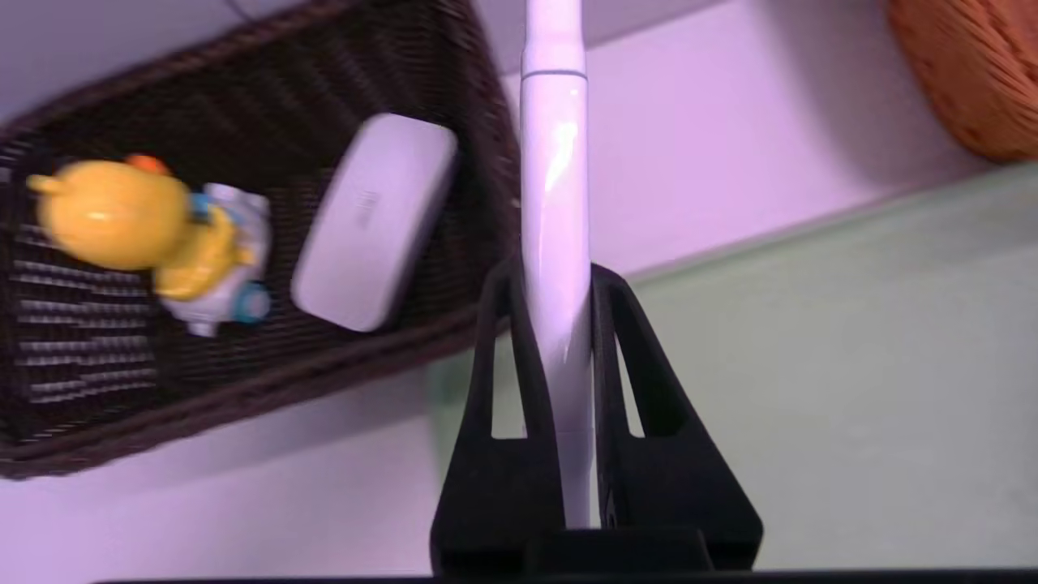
What's the actual width across the white oval case?
6.8 cm
In the real world, how long is the white oval case?
12.9 cm
Which is farther out, the yellow duck toy or the white oval case?
the white oval case
